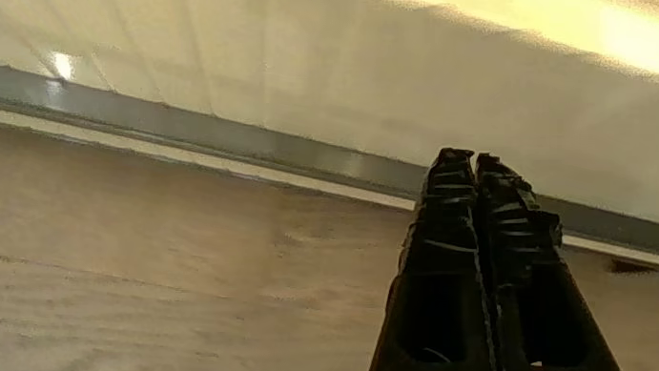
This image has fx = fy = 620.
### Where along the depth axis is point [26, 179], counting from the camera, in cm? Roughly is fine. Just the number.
55

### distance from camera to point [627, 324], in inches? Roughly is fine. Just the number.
23

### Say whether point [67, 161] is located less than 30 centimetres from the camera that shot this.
no

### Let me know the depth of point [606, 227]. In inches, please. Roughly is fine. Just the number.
12

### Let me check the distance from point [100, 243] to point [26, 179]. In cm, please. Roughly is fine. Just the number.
8

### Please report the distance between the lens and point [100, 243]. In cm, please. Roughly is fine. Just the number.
54

